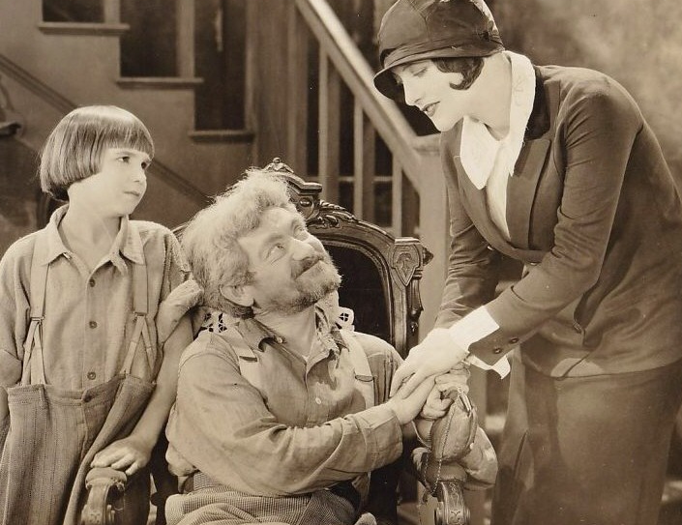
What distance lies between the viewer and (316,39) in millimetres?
2616

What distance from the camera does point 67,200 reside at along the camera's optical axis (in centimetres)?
218

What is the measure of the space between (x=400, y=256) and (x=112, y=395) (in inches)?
30.2

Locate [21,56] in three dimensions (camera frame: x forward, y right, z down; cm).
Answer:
(242, -80, -52)

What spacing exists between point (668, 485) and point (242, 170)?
1307 mm

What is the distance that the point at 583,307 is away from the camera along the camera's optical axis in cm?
212

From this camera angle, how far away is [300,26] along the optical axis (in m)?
2.60

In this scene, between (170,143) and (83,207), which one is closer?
(83,207)

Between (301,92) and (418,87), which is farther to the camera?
(301,92)

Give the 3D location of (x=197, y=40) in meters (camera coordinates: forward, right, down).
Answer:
(2.50, -0.37, -0.58)

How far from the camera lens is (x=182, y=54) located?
249 cm

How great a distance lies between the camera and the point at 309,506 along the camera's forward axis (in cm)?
196

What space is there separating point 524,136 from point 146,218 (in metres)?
1.02

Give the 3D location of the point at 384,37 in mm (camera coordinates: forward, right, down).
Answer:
(2009, 91, -470)

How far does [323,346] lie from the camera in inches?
81.1

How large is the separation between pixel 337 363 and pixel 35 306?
0.66 metres

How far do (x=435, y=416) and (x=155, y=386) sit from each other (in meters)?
0.61

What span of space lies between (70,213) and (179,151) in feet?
1.49

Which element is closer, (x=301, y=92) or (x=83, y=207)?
(x=83, y=207)

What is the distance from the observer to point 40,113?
2.44 m

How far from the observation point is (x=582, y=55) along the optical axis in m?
2.43
